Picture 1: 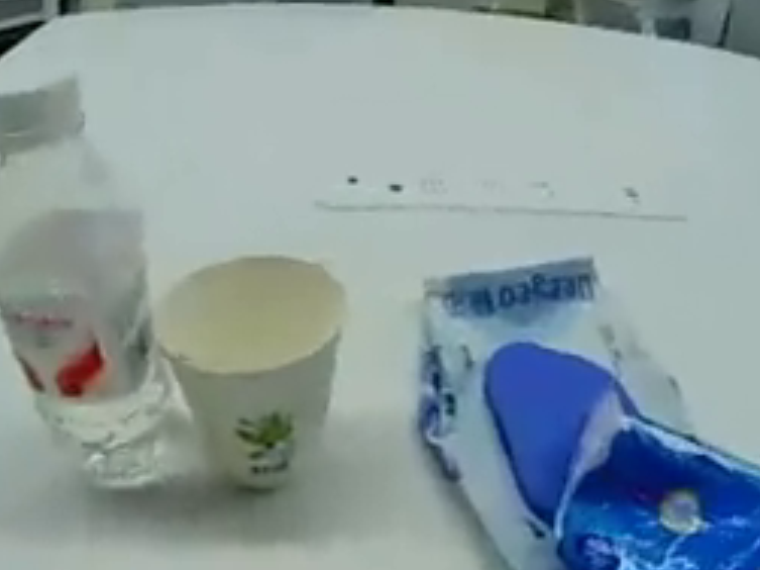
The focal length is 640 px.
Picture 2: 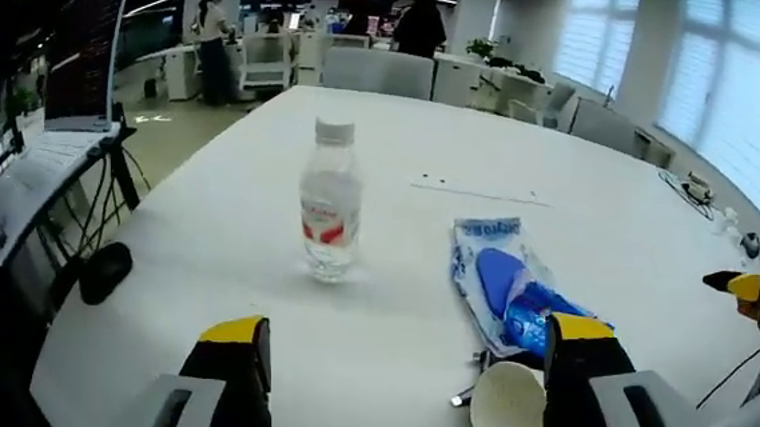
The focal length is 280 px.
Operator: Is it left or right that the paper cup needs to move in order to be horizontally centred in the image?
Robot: left
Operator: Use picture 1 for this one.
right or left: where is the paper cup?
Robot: left
